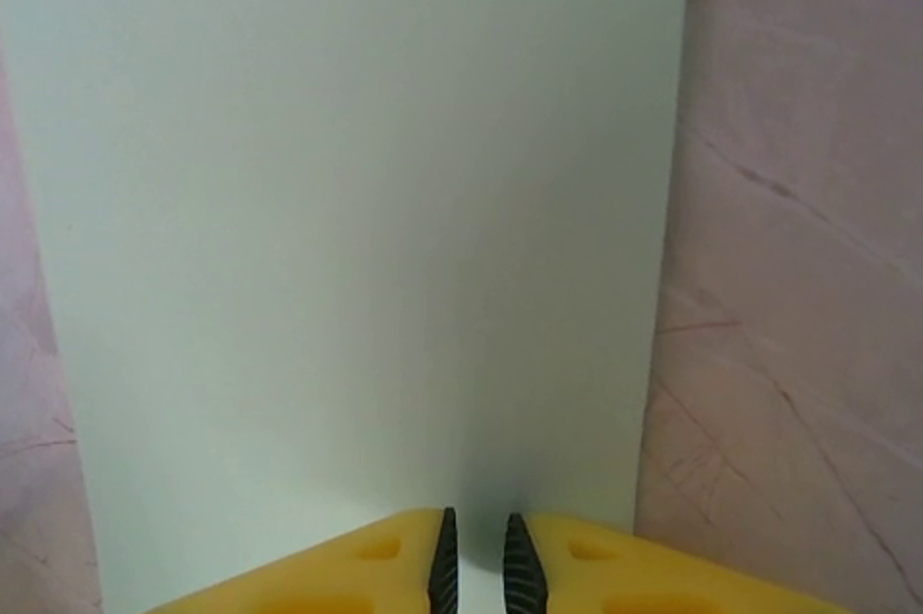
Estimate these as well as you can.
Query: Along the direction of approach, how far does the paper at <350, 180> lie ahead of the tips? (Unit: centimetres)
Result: 1.3 centimetres.
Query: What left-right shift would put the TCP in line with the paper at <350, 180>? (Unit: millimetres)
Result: 16 millimetres left.
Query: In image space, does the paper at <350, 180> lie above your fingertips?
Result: Yes.
